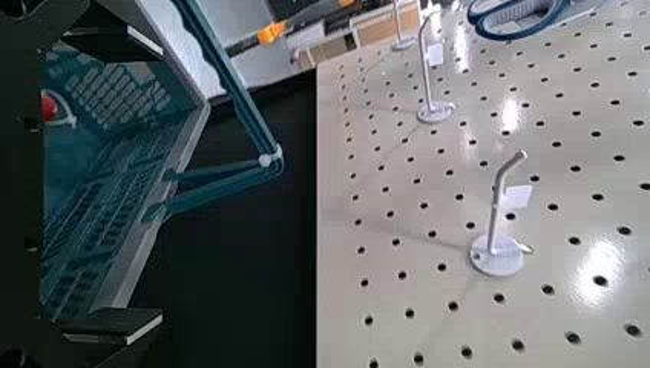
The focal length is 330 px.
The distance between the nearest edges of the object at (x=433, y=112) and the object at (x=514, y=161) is 15.7 centimeters.
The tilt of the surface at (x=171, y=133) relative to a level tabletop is 3 deg.
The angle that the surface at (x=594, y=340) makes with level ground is 0 deg.
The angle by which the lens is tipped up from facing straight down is 47 deg.
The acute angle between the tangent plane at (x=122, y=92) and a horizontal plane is 82 deg.
